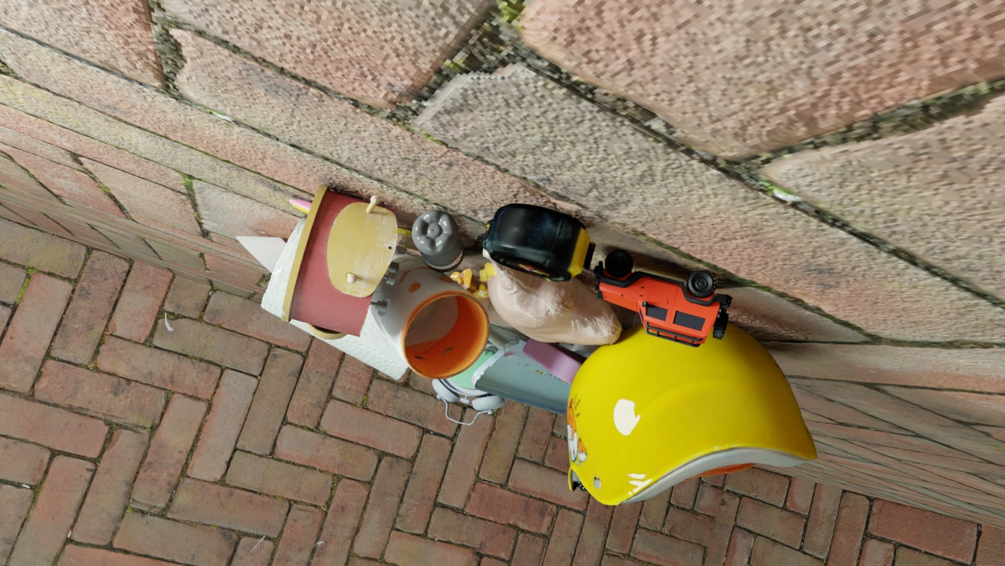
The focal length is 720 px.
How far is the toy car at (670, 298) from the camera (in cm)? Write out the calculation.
Endpoints: (592, 270), (730, 304)
True size ≈ 10.3 cm
Apparent size = √((730 - 592)² + (304 - 270)²) = 142 px
Distance = focal length × true size / apparent size = 720 × 10.3 / 142 = 52.2 cm
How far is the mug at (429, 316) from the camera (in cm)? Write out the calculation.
Endpoints: (377, 287), (478, 358)
True size ≈ 11.3 cm
Apparent size = √((478 - 377)² + (358 - 287)²) = 123 px
Distance = focal length × true size / apparent size = 720 × 11.3 / 123 = 66.1 cm
